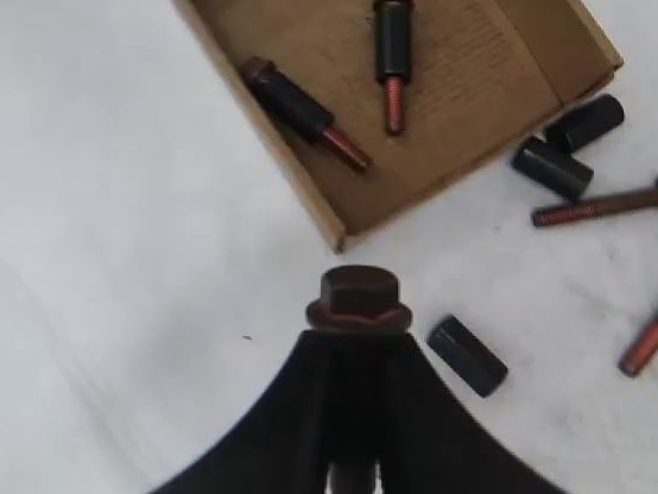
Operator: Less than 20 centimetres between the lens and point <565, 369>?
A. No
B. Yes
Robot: A
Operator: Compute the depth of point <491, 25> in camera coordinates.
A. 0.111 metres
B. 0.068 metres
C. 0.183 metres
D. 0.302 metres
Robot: D
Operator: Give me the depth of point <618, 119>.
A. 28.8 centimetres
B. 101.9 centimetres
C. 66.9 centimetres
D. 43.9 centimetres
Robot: A
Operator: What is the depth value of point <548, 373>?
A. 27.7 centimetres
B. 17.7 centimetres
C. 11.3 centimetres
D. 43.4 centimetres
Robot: A
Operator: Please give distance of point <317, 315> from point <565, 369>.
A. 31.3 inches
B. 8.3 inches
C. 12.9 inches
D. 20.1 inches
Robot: B
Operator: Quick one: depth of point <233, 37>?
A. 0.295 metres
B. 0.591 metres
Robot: A
